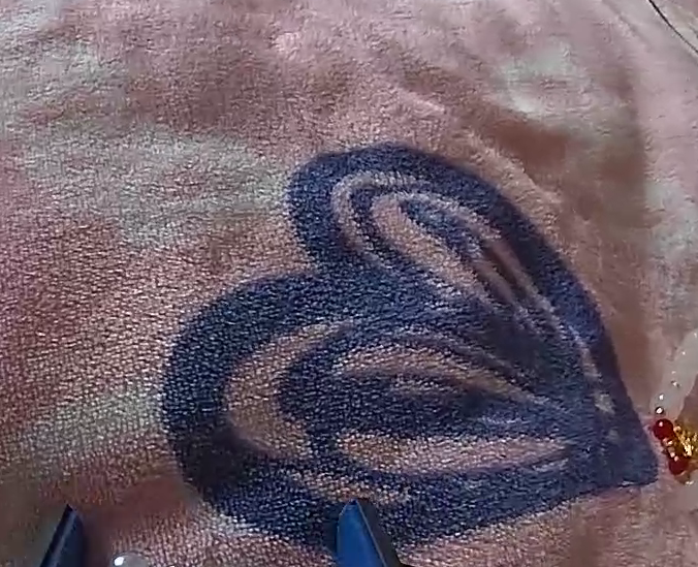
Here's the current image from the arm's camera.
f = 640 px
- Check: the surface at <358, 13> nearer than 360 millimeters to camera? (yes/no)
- yes
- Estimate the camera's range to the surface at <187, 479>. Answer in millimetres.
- 115 millimeters
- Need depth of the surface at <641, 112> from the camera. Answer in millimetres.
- 235 millimeters
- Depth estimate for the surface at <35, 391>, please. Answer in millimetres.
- 115 millimeters
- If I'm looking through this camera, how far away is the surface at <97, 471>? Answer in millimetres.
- 110 millimeters
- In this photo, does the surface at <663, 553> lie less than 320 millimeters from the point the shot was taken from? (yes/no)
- yes
